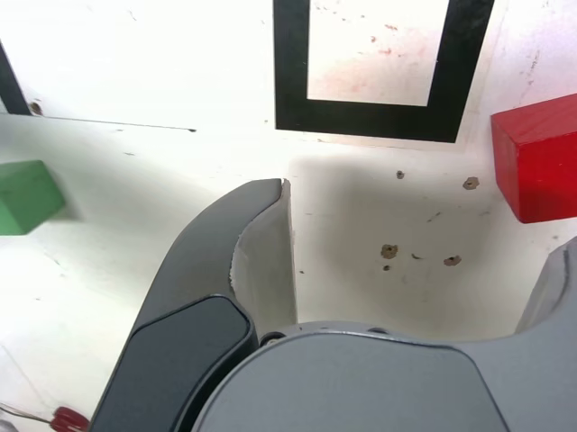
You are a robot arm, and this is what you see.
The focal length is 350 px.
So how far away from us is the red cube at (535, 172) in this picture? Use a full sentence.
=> The range from the camera to the red cube at (535, 172) is 144 mm.
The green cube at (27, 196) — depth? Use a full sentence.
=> The green cube at (27, 196) is at a depth of 245 mm.
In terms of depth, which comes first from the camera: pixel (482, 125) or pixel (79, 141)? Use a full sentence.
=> For pixel (482, 125) versus pixel (79, 141), closer to the camera is pixel (482, 125).
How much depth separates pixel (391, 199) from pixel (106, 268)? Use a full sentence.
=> The difference in camera distance, pixel (106, 268) minus pixel (391, 199), is 97 mm.
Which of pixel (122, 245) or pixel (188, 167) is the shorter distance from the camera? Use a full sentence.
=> Between pixel (122, 245) and pixel (188, 167), the one that comes first in depth is pixel (188, 167).
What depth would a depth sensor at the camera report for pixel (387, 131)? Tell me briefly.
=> The depth at pixel (387, 131) is 189 mm.
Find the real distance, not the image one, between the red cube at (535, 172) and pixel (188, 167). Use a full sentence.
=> The vector from the red cube at (535, 172) to pixel (188, 167) has a length of 188 mm.
